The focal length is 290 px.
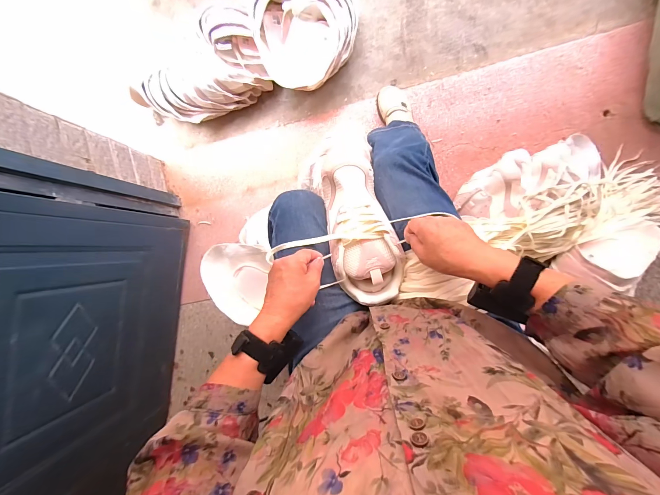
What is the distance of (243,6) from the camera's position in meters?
0.852

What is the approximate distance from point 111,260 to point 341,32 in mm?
831

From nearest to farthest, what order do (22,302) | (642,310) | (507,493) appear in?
(507,493) → (642,310) → (22,302)

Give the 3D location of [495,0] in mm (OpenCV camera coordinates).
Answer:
(496, -739, 869)

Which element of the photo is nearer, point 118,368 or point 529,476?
point 529,476

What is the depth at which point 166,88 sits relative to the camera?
866mm

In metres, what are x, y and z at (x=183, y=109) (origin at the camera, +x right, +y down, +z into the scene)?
(-0.461, -0.434, 0.917)

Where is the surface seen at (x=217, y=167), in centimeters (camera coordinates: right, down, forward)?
(-37.5, -26.8, 97.3)

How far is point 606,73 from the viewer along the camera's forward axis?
0.805 metres

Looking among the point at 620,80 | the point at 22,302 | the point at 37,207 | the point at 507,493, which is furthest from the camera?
the point at 620,80

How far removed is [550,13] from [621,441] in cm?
111.8

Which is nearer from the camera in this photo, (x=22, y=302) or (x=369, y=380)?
(x=369, y=380)

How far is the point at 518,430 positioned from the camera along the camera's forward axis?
17.7cm

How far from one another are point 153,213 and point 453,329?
2.821ft

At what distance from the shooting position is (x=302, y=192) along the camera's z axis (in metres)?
0.484

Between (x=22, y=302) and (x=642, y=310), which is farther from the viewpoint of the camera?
(x=22, y=302)

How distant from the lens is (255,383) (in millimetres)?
314

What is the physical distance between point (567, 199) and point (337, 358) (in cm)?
67.4

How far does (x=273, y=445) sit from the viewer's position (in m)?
0.241

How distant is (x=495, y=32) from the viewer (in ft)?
2.834

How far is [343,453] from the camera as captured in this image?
20.3 centimetres

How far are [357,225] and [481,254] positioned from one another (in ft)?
0.569

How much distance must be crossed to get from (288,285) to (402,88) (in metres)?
0.795
